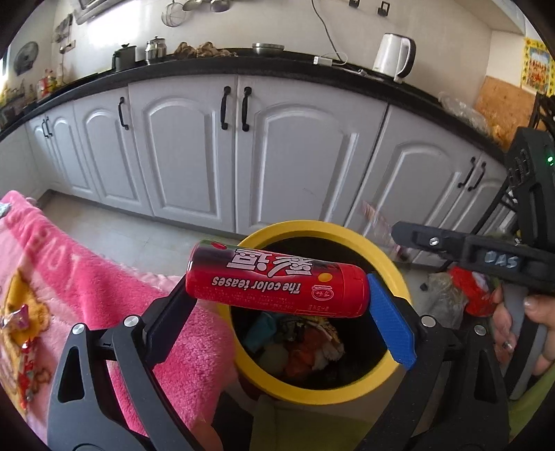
> The red candy tube — how wide is it in reality?
A. 0.027 m
B. 0.017 m
A.
> Let me know the depth of the red candy tube.
A. 0.087 m
B. 0.760 m
C. 0.369 m
D. 0.179 m
A.
> Can you tell how far the pink blanket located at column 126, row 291 is from the camera?
A. 0.085 m
B. 0.044 m
C. 0.166 m
C.
> Calculate the distance from the red candy tube located at column 228, row 274 to the pink blanket located at column 126, row 291.
A. 0.312 m
B. 0.160 m
C. 0.607 m
B.
